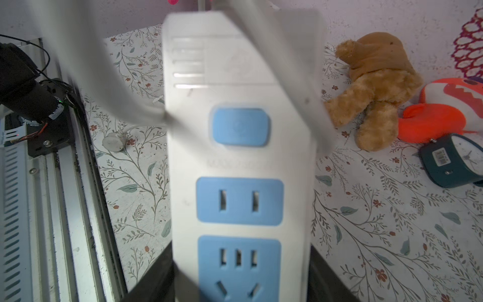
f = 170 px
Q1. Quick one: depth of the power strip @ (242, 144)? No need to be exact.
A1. 6 cm

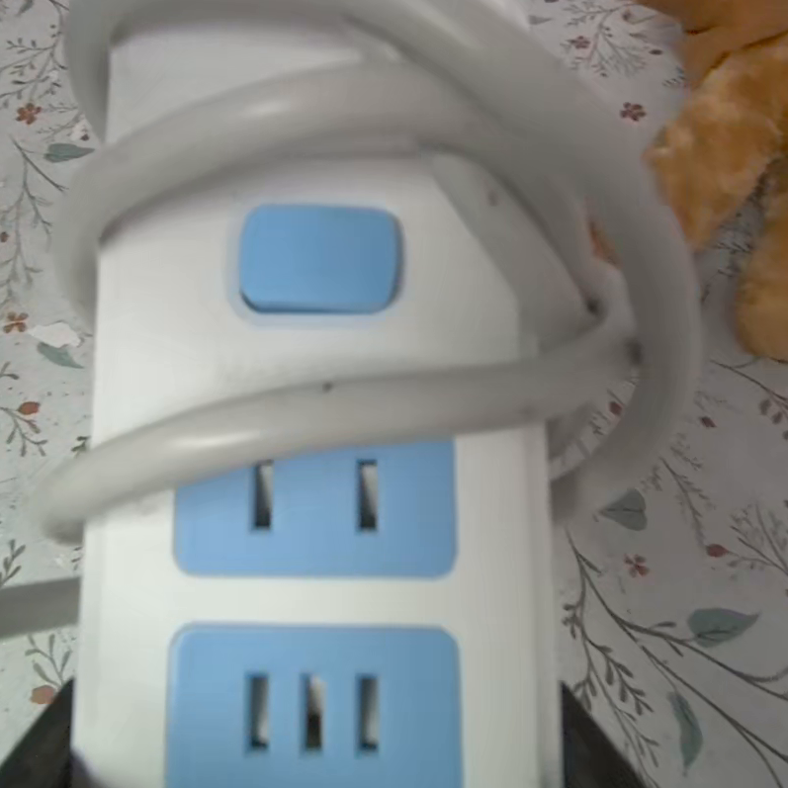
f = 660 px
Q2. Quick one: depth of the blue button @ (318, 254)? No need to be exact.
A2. 8 cm

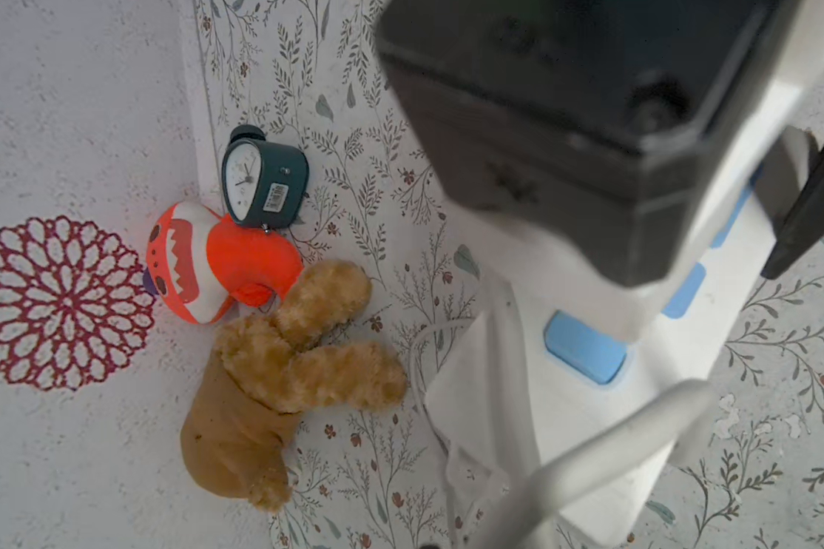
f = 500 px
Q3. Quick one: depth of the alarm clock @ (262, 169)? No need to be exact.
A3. 50 cm

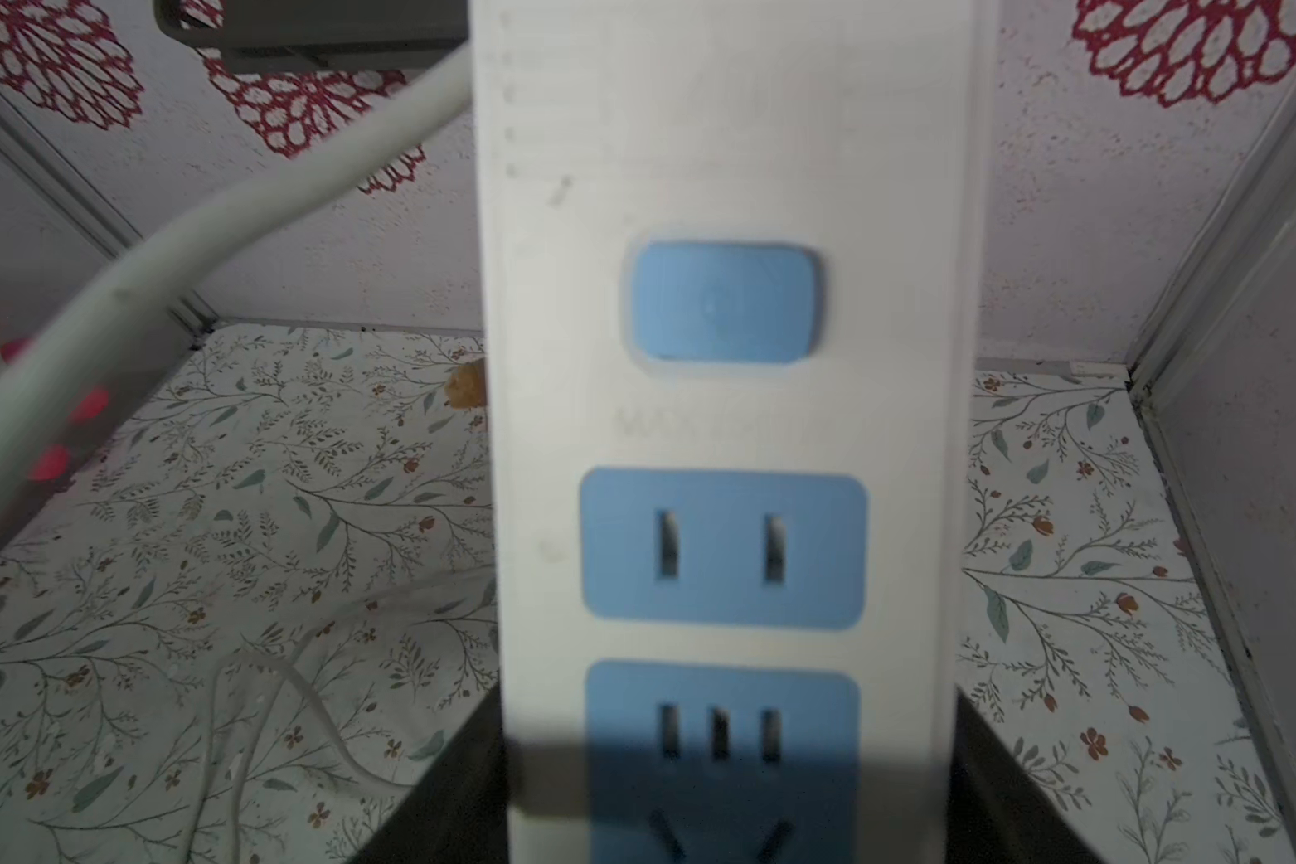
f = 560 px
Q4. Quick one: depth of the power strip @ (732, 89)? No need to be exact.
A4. 6 cm

